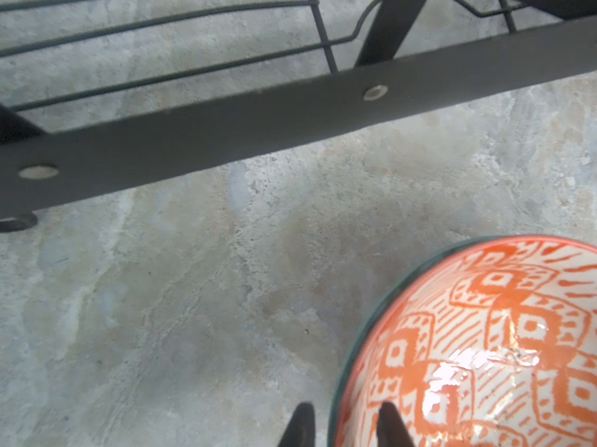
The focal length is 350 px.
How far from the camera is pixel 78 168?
10.5cm

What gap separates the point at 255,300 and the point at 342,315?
0.039 metres

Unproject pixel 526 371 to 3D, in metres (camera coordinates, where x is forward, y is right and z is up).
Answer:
(0.133, 0.094, -0.057)

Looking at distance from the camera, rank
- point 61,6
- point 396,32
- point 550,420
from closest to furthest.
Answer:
1. point 396,32
2. point 550,420
3. point 61,6

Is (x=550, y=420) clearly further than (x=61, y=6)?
No

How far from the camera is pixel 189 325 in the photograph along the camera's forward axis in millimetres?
153

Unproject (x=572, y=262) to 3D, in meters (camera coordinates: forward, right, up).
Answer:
(0.113, 0.098, -0.013)

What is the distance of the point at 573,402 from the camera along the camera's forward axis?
12.4 cm

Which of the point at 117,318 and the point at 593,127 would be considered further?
the point at 593,127

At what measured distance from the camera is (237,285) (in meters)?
0.155

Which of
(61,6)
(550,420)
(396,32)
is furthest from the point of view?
(61,6)

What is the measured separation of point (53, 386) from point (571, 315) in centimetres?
20.0

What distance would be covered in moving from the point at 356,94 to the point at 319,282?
8.2cm

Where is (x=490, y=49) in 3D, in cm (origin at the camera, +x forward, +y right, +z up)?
(9.8, 5.8, 4.9)

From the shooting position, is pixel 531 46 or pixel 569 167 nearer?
pixel 531 46

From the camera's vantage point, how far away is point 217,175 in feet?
0.518

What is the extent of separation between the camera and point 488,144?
0.169 m

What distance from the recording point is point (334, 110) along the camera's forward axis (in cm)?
11.2

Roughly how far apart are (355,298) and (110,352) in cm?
10.0

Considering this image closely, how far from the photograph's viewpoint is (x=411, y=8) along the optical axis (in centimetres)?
7.8

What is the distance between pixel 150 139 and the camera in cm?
9.8

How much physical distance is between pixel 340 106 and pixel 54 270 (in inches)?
4.95

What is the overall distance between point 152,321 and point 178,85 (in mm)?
93
